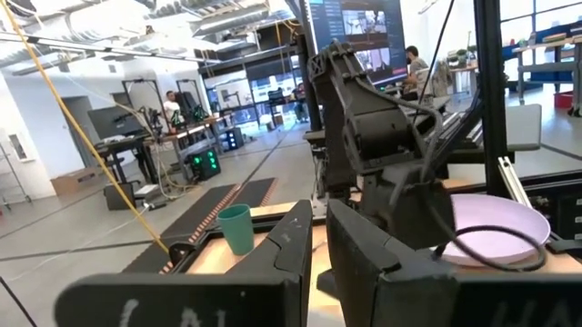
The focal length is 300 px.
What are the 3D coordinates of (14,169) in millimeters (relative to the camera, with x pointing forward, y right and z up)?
(5422, -5195, -50)

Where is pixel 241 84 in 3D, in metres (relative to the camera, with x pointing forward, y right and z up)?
(6.206, -1.092, 1.746)

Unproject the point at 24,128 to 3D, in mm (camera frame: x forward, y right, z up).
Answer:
(5253, -4855, 690)

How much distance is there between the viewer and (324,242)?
0.67m

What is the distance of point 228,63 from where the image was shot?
6.16 meters

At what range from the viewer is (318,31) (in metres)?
1.08

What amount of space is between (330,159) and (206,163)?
4823mm

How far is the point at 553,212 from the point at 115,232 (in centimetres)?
410.9

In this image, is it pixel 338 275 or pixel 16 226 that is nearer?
pixel 338 275

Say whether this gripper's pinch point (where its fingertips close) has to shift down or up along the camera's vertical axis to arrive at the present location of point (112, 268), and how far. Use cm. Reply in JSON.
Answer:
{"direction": "down", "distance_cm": 92.0}

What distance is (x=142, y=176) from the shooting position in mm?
5287

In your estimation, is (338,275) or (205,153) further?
(205,153)

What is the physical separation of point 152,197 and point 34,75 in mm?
3523

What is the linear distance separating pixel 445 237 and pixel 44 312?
3012 millimetres

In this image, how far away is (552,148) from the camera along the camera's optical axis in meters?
3.17

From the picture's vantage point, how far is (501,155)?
66.8cm

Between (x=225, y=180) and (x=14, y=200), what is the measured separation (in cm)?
429.1

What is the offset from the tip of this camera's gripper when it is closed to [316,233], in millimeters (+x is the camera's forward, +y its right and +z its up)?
(615, 48, -146)

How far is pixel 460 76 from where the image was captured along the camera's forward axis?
4.87 meters

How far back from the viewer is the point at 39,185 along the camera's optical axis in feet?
18.24

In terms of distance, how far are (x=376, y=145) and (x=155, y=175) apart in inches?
209.06

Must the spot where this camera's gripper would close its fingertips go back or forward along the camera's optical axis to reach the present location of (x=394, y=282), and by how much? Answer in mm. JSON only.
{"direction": "back", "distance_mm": 56}

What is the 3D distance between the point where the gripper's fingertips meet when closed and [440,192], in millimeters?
204

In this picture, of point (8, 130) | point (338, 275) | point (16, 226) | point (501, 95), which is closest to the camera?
point (338, 275)

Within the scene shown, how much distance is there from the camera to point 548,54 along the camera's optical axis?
14.709 feet

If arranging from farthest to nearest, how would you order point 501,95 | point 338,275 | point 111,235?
point 111,235 > point 501,95 > point 338,275

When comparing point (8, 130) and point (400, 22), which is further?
point (8, 130)
